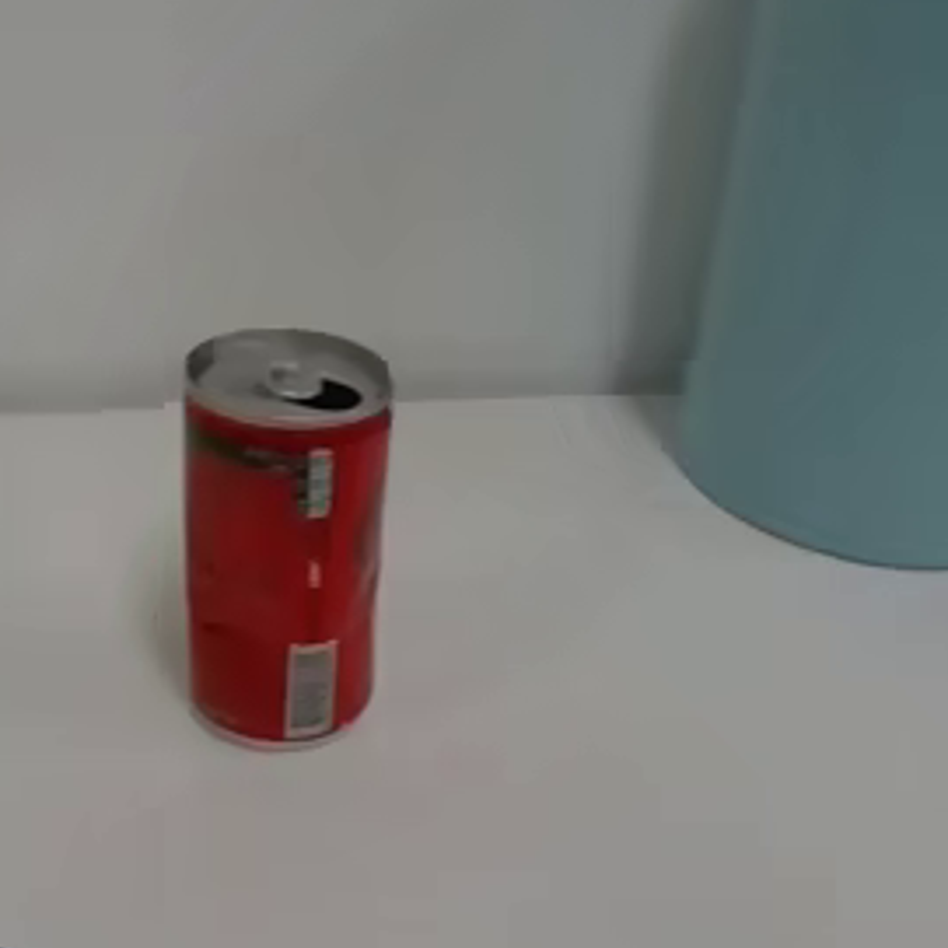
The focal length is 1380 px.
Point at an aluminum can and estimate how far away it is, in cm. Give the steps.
Position in the image: (281, 540)
Edges: (288, 330), (288, 746)
Size in pixels = 746 - 330 = 416 px
True size ≈ 11.0 cm
Distance = focal length * true size / size in pixels = 1380 * 11.0 / 416 = 36.5 cm
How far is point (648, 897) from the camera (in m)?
0.331
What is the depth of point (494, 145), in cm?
52.8
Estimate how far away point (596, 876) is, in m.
0.336
